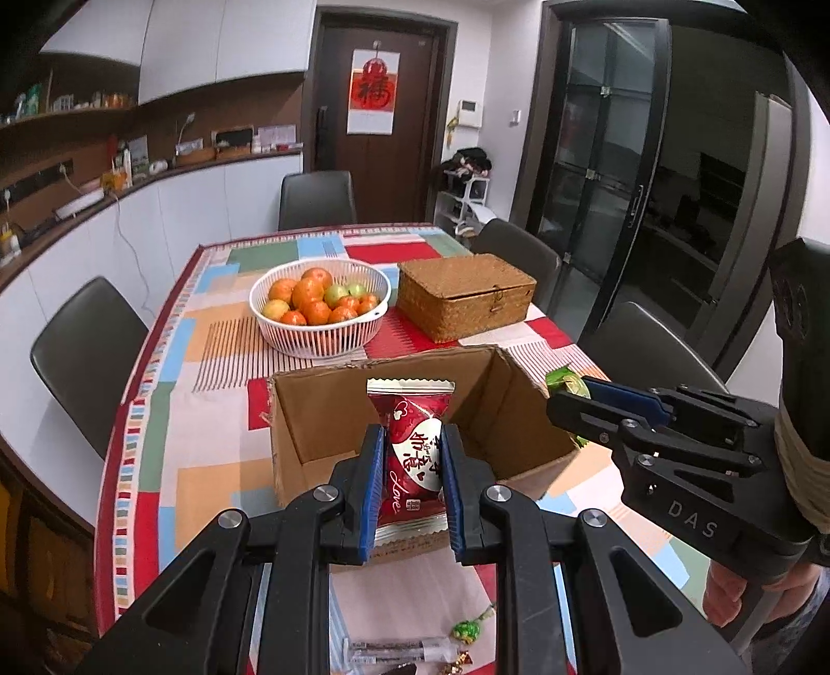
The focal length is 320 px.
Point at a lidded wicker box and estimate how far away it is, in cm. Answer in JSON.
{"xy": [465, 294], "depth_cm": 53.5}
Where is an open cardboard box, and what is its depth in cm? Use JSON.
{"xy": [322, 416], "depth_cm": 31.2}
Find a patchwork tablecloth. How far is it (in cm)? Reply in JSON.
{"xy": [208, 468], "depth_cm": 32.9}
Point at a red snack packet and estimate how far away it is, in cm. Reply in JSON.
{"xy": [414, 452], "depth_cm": 11.0}
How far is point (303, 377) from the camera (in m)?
0.277
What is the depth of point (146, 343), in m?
0.494
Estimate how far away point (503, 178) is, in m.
1.823
